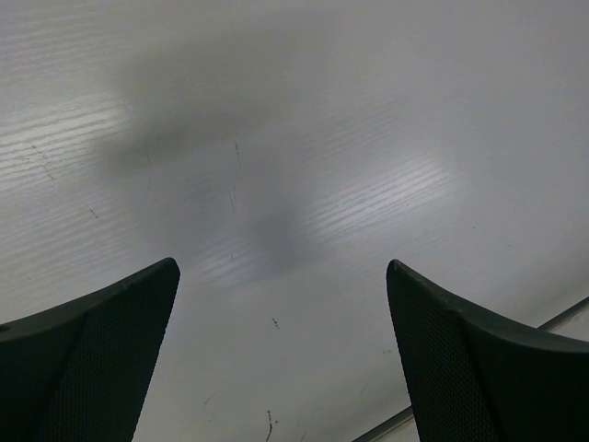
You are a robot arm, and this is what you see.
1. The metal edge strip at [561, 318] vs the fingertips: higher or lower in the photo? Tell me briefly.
In the photo, the metal edge strip at [561, 318] appears lower than the fingertips.
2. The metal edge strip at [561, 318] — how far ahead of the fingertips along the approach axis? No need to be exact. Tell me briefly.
Something like 101 millimeters.
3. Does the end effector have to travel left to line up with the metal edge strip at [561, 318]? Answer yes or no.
no
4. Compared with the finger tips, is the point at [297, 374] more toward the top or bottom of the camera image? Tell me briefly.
The point at [297, 374] is closer to the bottom edge than the finger tips.
